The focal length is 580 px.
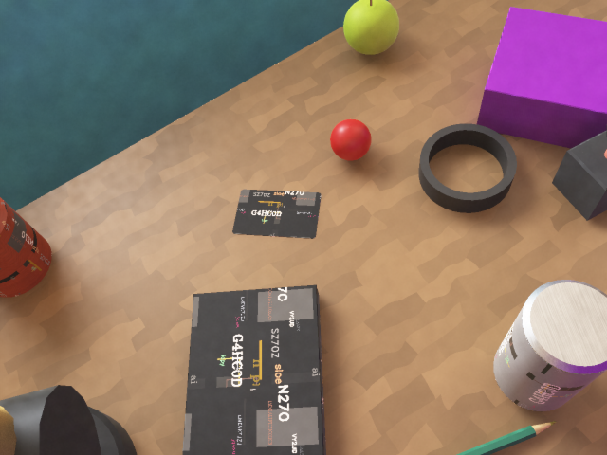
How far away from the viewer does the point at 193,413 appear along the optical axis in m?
0.477

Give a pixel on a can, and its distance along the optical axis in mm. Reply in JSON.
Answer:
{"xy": [554, 346], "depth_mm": 374}

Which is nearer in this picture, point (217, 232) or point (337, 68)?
point (217, 232)

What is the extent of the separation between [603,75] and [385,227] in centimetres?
25.5

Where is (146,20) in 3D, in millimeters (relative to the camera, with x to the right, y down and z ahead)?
(-249, -329, 915)

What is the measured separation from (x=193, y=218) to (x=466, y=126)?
0.296 metres

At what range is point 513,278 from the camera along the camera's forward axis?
20.82 inches

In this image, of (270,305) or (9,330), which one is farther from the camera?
(9,330)

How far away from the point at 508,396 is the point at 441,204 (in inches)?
7.57

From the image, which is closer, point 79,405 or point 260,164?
point 79,405

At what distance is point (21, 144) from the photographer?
37.35 inches

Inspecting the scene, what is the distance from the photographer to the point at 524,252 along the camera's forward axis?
21.25 inches

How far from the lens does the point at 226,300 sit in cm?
52.3

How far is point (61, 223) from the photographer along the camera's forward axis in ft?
2.025

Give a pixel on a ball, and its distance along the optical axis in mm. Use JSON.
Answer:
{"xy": [350, 139], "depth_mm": 579}

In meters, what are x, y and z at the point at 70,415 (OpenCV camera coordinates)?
(-0.165, 0.134, 0.408)

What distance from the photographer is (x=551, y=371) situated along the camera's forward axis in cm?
38.0

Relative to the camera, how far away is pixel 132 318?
553mm

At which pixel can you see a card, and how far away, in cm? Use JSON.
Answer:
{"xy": [277, 213], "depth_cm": 59.1}

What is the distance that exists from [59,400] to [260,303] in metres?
0.184
